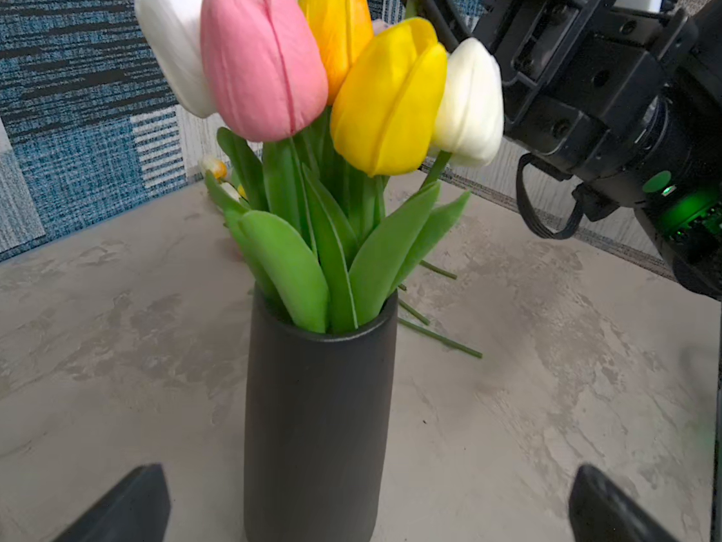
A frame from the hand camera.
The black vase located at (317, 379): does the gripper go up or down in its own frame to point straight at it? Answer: In the gripper's own frame, pointing straight at the black vase located at (317, 379) requires the gripper to move down.
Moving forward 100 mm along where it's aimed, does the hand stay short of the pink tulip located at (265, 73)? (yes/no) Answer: No.
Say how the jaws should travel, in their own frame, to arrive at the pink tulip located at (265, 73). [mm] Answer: In the end effector's own frame, reaching the pink tulip located at (265, 73) takes a move of 26 mm left, 73 mm up and 67 mm forward.
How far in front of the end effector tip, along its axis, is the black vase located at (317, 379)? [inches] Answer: Looks like 3.3 in.
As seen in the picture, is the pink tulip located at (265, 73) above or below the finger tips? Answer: In the picture, the pink tulip located at (265, 73) is above the finger tips.
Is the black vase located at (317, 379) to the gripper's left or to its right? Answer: From what I can see, left.
